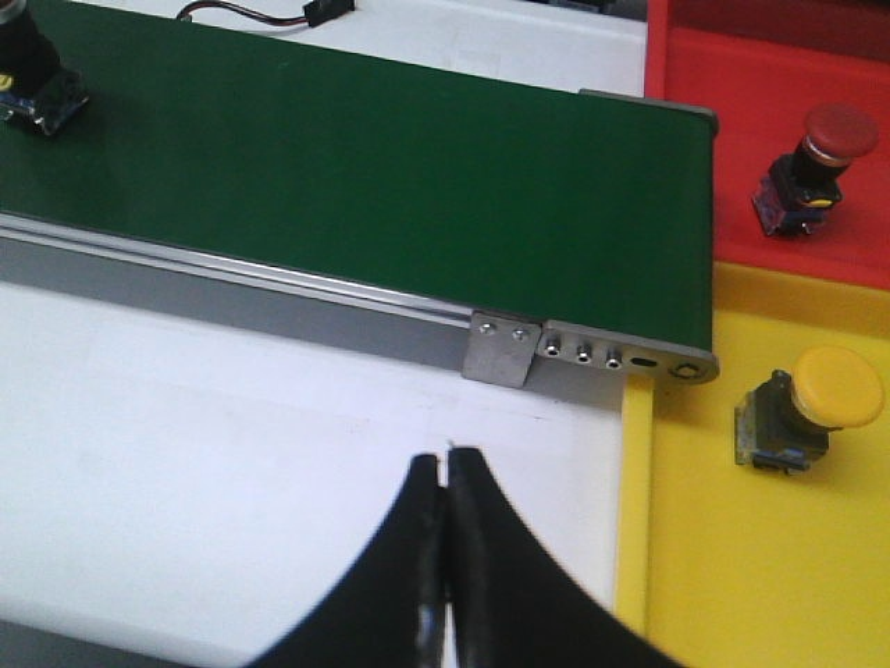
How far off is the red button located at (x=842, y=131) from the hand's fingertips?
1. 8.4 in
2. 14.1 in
2
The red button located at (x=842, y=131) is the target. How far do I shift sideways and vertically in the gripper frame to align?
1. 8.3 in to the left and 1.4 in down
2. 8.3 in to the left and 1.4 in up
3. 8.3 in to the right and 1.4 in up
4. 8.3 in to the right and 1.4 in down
3
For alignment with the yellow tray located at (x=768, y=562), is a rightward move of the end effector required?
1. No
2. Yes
2
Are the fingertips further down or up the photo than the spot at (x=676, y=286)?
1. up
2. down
2
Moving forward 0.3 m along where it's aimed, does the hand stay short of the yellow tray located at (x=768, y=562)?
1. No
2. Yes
1
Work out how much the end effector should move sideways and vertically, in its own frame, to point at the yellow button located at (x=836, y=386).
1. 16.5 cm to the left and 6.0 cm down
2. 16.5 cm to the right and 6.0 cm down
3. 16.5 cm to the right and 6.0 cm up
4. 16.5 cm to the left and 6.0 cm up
2
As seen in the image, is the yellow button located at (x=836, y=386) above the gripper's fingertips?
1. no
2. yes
2
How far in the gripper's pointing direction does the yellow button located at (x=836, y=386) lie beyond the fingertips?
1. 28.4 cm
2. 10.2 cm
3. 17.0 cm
3
